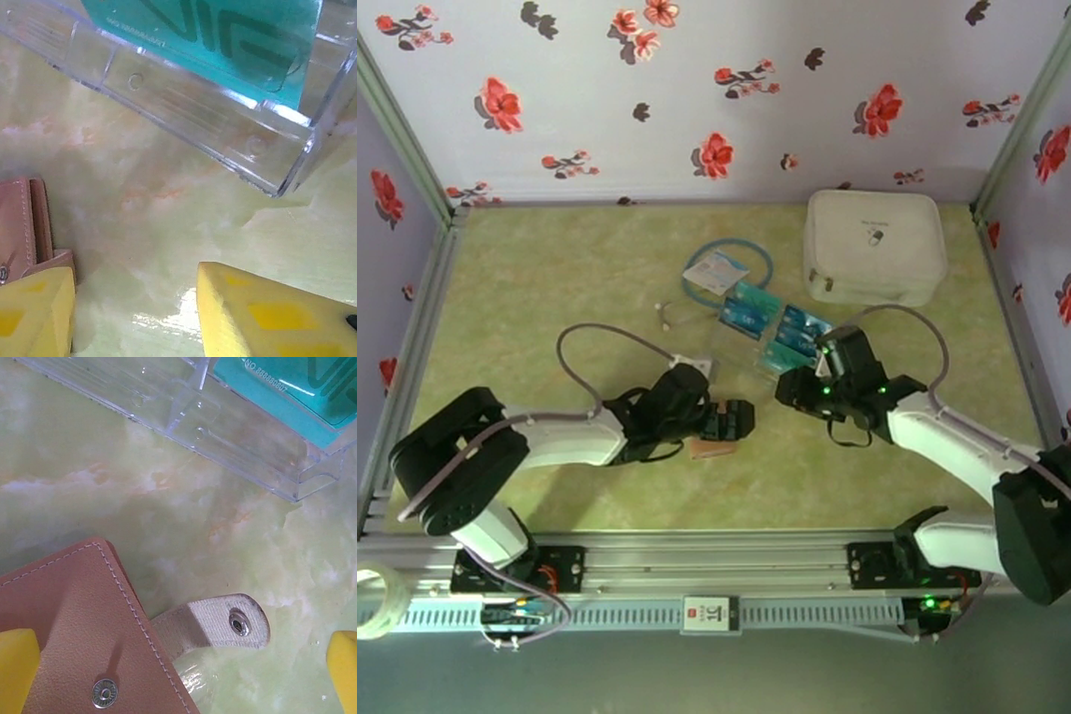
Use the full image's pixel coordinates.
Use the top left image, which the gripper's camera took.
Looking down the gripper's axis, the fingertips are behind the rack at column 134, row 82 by 9.7 centimetres.
